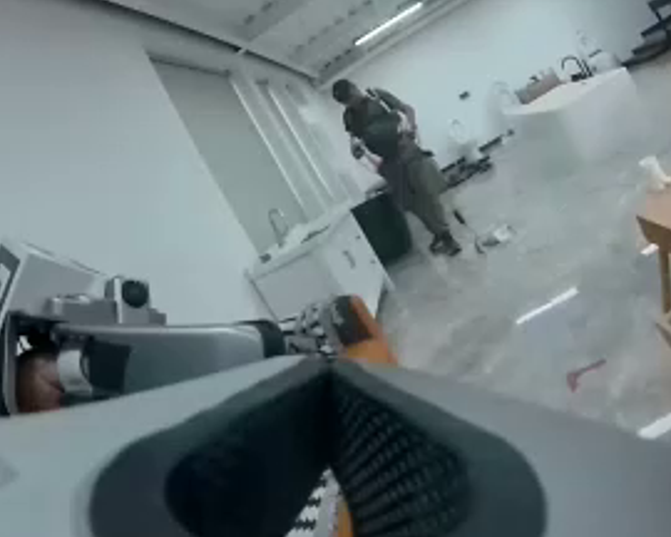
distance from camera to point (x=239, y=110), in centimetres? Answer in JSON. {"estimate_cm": 342.8}
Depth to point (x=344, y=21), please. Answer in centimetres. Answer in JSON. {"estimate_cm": 416.9}
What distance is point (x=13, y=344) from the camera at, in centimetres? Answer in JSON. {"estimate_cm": 14.9}
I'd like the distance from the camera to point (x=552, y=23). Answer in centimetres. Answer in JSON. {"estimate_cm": 385.0}
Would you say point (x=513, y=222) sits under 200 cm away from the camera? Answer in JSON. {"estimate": false}
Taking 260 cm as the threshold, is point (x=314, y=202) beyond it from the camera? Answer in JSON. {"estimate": true}
